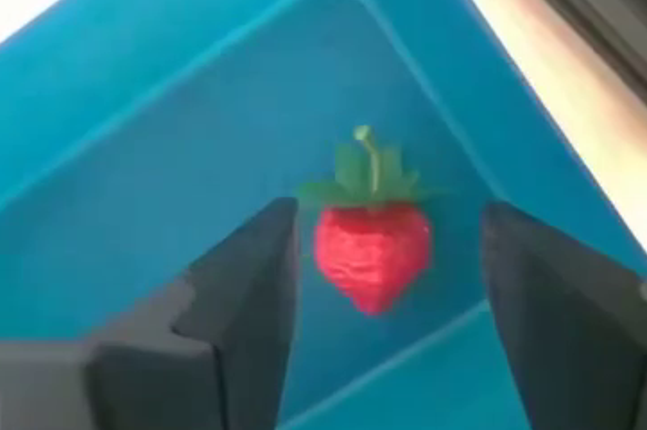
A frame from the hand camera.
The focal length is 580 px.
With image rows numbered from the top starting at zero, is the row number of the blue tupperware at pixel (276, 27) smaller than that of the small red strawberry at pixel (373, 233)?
yes
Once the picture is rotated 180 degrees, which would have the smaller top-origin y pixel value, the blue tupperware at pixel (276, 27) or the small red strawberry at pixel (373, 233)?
the small red strawberry
